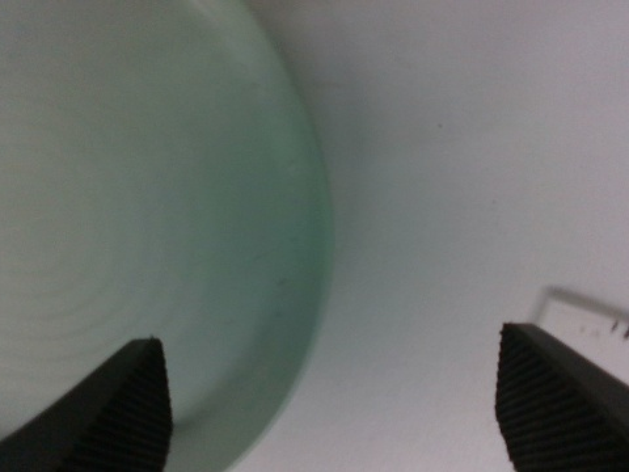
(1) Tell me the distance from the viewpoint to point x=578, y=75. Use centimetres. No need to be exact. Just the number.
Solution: 17
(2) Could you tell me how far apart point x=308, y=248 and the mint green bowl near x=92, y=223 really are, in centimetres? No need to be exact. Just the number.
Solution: 7
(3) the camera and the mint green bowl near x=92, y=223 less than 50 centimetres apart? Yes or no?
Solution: yes
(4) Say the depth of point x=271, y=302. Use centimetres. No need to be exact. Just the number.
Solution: 19
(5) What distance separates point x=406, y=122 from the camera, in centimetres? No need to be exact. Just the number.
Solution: 17
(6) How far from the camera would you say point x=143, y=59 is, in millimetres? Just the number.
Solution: 171
